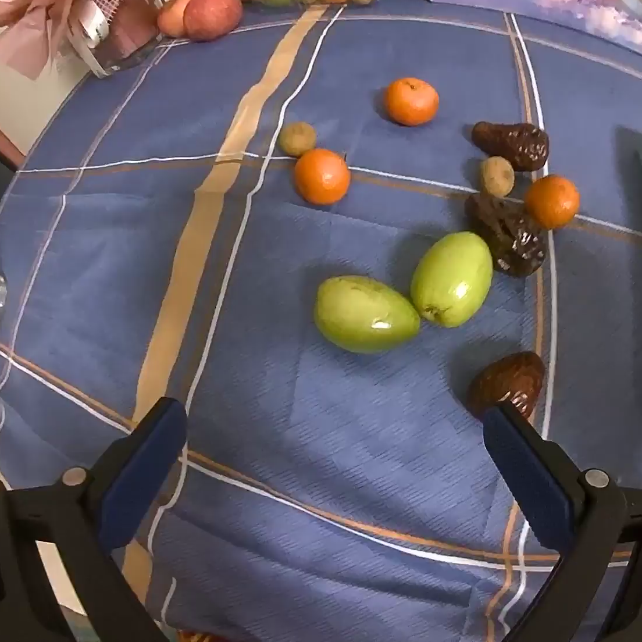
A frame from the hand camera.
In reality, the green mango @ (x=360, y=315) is 3.6 cm wide.
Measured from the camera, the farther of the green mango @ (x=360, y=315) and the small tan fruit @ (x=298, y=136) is the small tan fruit.
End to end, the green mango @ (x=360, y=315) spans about 5.2 cm.
